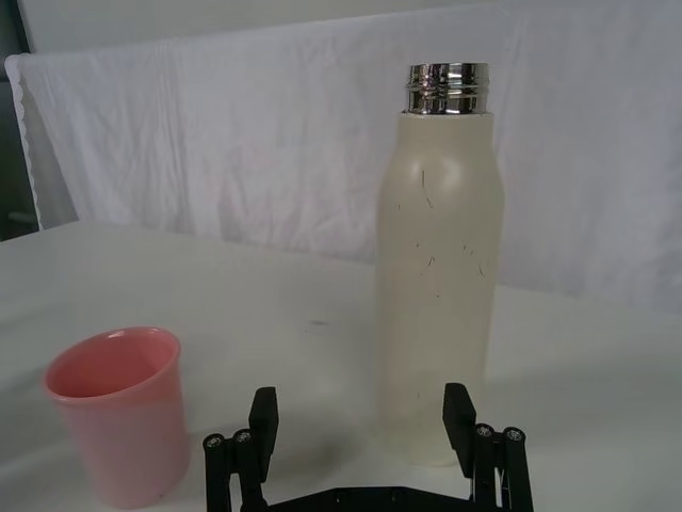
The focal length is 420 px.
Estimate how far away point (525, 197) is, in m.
0.504
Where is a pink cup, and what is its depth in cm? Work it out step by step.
Position in the image: (124, 363)
Edge pixels: (97, 335), (172, 487)
Apparent span = √((172 − 97)² + (487 − 335)²) = 169 px
Physical span ≈ 9.9 cm
Distance from the camera = focal length × physical span ÷ apparent span = 420 × 9.9 ÷ 169 = 24.6 cm
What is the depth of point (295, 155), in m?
0.631
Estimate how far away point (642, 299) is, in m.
0.487
